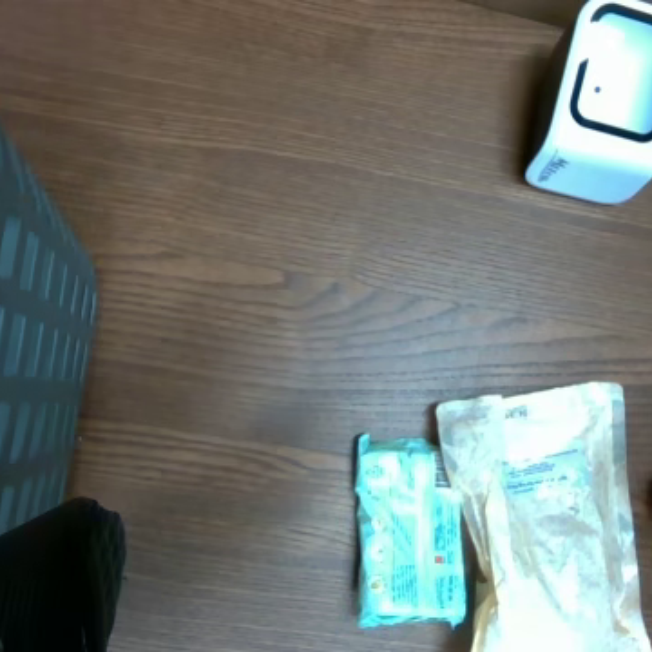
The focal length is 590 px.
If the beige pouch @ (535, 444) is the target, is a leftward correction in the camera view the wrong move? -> yes
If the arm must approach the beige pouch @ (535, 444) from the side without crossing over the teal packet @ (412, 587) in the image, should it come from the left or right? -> right
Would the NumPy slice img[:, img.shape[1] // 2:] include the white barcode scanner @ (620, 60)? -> yes
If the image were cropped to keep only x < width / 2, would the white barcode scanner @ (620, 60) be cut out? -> yes
